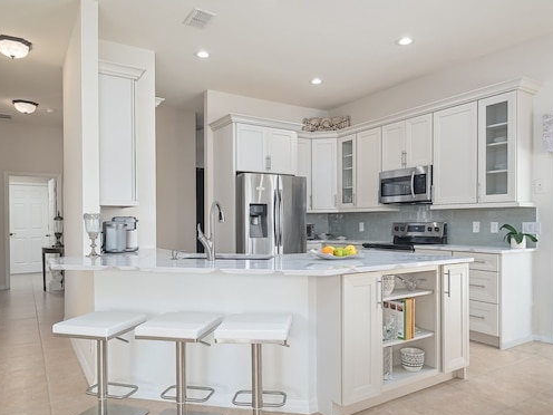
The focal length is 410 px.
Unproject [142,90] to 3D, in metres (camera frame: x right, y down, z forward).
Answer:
(-1.31, -1.13, 3.99)

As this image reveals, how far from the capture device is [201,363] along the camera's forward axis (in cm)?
252

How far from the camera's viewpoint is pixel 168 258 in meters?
2.72

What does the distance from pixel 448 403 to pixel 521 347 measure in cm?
162

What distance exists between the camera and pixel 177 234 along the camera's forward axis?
6.11 m

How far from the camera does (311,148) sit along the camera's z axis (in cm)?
587

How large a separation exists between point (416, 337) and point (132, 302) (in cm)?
184

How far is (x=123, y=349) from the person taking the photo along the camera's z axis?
8.53 ft

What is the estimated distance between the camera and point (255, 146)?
512 centimetres

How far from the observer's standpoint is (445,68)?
4.69 m

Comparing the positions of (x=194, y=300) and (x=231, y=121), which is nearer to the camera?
(x=194, y=300)

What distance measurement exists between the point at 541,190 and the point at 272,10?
9.63ft

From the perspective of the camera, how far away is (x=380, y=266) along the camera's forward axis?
93.3 inches

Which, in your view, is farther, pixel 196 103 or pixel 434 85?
pixel 196 103

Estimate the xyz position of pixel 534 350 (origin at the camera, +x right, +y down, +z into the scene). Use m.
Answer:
(2.26, 1.25, 3.60)

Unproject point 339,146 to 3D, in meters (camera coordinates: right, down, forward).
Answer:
(0.89, -0.86, 5.83)

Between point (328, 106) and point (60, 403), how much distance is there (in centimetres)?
508

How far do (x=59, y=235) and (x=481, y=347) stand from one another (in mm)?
6562

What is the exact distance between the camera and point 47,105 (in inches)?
237

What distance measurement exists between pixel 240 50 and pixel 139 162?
58.3 inches

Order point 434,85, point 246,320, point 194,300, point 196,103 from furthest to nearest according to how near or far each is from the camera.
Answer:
1. point 196,103
2. point 434,85
3. point 194,300
4. point 246,320

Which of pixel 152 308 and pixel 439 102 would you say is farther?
pixel 439 102

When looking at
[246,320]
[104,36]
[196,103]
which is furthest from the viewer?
[196,103]
